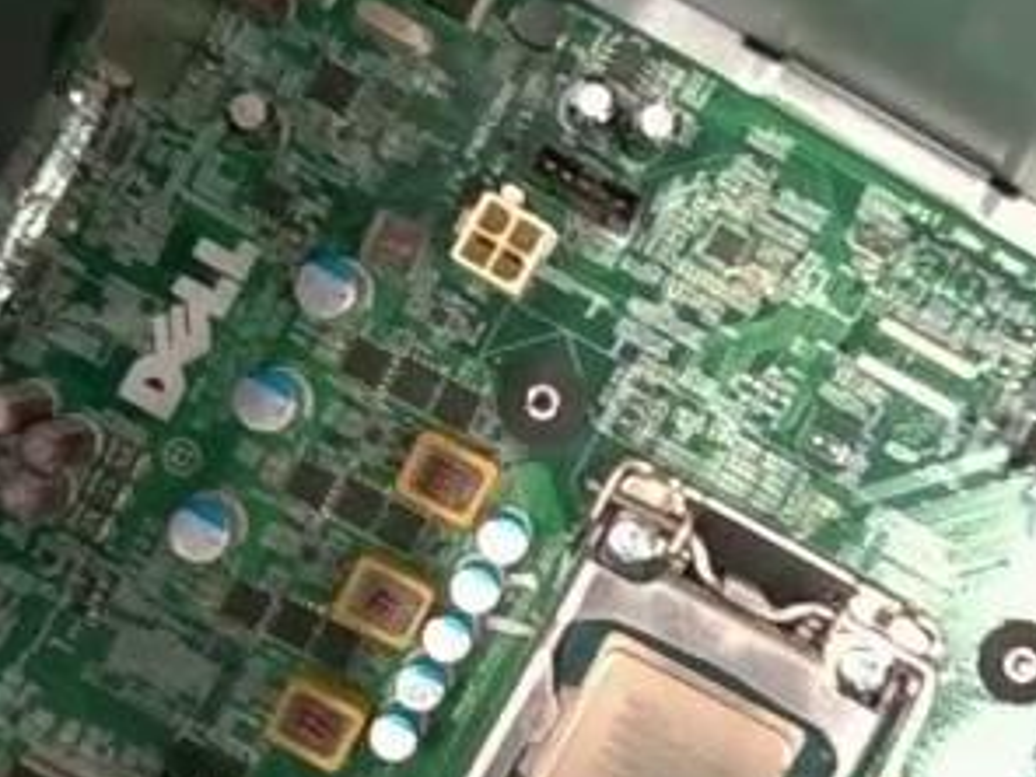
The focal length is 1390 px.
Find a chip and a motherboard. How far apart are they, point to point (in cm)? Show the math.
Chip: at (446, 477), depth ~ 18.2 cm
Motherboard: at (516, 519), depth ~ 18.4 cm
Difference in the image plane ~ 1.1 cm
Depth difference = 18.4 - 18.2 = 0.2 cm
Straight-line distance = sqrt(difference in the image plane**2 + depth difference**2) = sqrt(1.1**2 + 0.2**2) = 1.1 cm
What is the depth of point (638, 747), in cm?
18.4
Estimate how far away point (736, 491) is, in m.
0.189
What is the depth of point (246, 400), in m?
0.177
